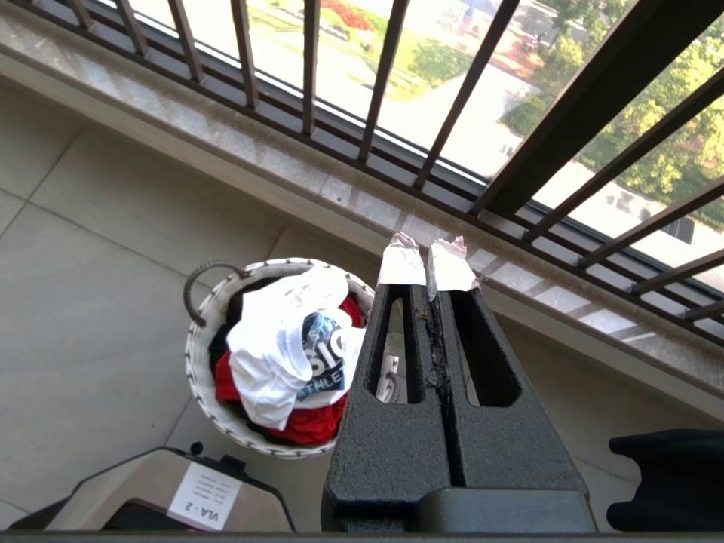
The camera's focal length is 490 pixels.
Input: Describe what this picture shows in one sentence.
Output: A black robot gripper with foil-wrapped tips is held over a tiled balcony floor, near a round basket of clothes and a dark metal railing with trees and sunlit ground beyond it.
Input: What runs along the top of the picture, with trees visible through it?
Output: A dark metal railing
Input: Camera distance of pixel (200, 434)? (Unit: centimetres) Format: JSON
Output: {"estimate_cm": 104.4}
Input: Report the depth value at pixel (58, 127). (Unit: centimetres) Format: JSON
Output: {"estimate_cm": 107.7}
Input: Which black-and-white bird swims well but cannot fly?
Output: A penguin
